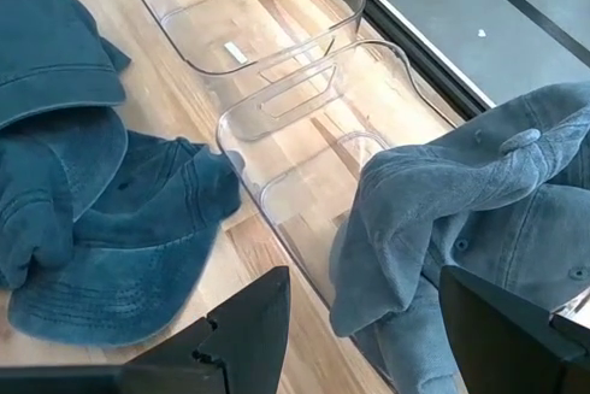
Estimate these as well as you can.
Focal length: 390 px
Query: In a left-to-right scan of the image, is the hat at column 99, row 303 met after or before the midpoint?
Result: before
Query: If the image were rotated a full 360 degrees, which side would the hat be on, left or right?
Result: left
